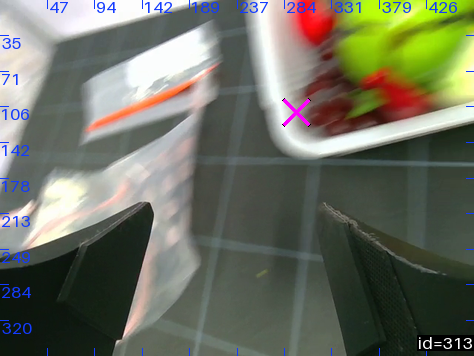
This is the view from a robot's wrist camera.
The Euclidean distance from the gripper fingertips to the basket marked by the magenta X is 15.5 cm.
